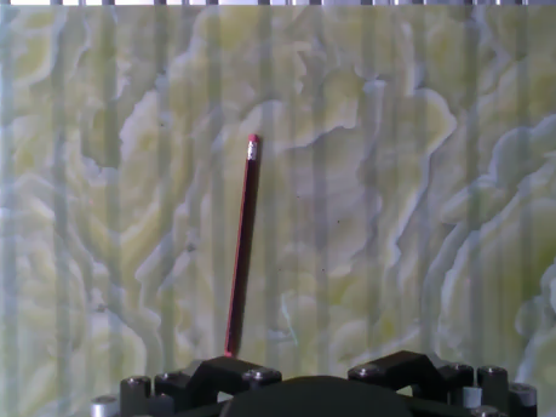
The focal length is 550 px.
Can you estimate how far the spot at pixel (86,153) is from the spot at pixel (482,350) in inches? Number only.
13
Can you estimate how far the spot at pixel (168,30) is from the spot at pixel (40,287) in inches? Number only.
9
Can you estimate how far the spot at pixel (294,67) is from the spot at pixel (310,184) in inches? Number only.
4
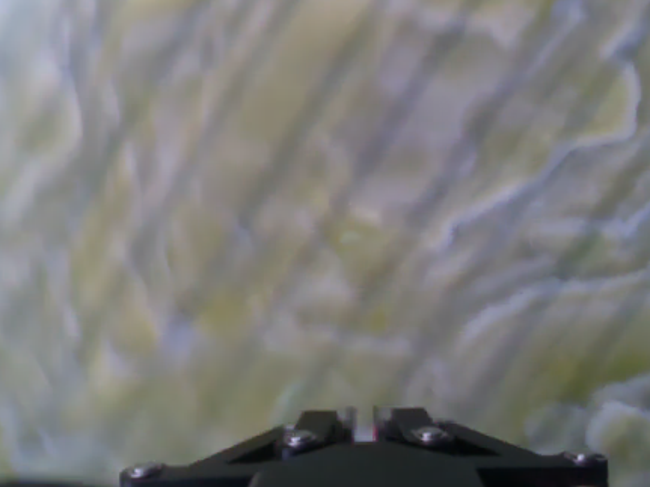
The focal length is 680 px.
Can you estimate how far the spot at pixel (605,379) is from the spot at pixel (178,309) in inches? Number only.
10
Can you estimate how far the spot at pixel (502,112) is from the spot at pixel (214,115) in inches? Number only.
6
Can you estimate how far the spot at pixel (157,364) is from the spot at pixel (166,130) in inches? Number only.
5
